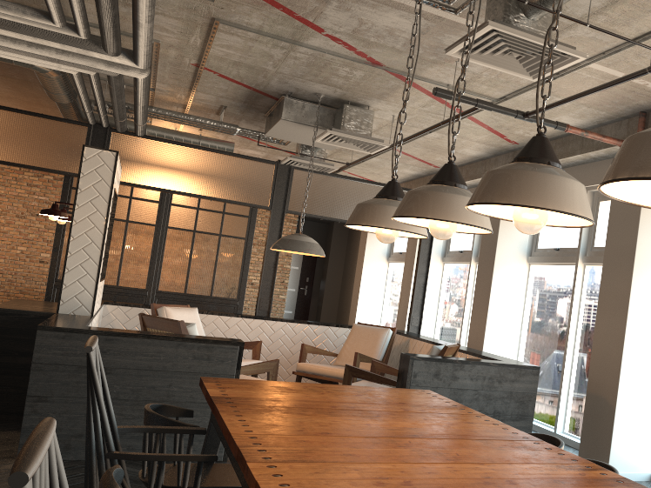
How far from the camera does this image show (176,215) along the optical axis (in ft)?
34.6

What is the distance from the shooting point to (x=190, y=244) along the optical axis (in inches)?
416

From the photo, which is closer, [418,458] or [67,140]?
[418,458]

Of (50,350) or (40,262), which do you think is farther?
(40,262)

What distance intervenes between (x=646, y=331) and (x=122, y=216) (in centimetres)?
708

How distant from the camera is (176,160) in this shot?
9.52 metres

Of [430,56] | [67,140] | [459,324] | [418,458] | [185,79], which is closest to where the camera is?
[418,458]

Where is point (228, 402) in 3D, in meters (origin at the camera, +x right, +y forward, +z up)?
(-0.36, 3.09, -0.63)

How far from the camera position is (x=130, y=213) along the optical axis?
411 inches

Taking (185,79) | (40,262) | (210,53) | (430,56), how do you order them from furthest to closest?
(40,262), (185,79), (210,53), (430,56)

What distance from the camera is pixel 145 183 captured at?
9443 millimetres

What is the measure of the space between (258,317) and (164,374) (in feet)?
11.8

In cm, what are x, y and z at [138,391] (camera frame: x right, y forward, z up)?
(-115, 528, -97)

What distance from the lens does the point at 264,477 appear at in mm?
1968

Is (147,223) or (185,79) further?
(147,223)

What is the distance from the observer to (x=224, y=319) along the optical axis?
347 inches

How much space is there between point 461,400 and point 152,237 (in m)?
5.82

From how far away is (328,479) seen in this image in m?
1.97

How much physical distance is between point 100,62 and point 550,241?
4592 mm

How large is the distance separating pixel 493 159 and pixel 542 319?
7.07 ft

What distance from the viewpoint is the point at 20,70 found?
29.7 feet

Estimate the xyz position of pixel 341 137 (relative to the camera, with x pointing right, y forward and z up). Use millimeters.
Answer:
(168, 7314, 1025)

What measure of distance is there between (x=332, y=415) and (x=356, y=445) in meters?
0.55
